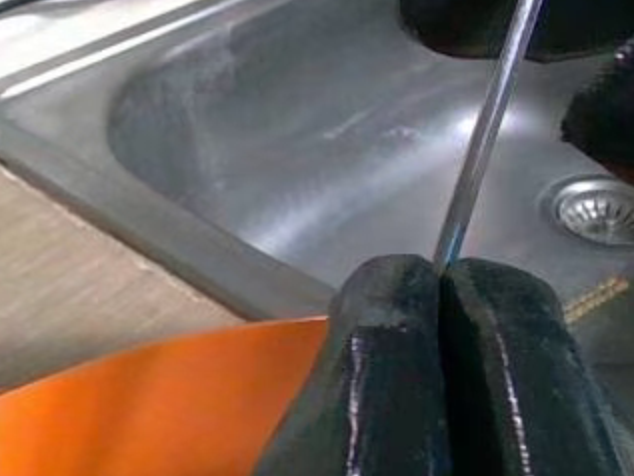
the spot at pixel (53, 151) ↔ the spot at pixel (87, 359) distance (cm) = 14
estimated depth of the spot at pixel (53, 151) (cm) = 39
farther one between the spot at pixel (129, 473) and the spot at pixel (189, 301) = spot at pixel (189, 301)
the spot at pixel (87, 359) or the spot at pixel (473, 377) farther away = spot at pixel (87, 359)
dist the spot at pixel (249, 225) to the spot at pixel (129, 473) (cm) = 38
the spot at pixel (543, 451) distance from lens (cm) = 6
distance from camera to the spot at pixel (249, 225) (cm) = 56
